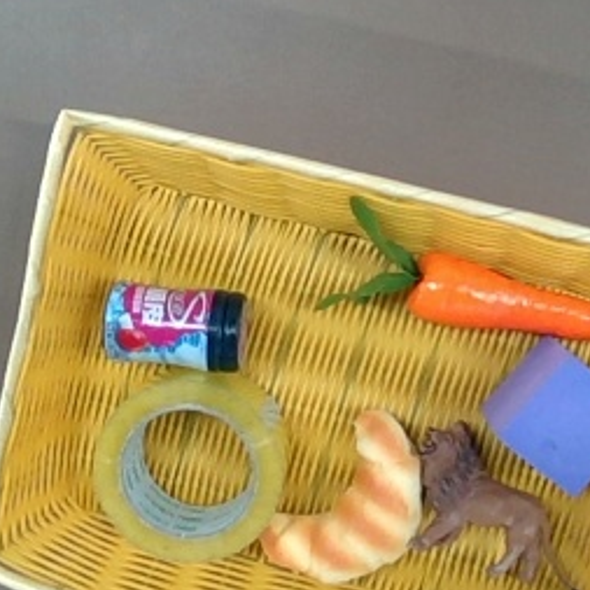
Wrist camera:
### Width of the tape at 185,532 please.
0.111 m

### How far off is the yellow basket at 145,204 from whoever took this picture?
0.553 m

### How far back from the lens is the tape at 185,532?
0.540 m

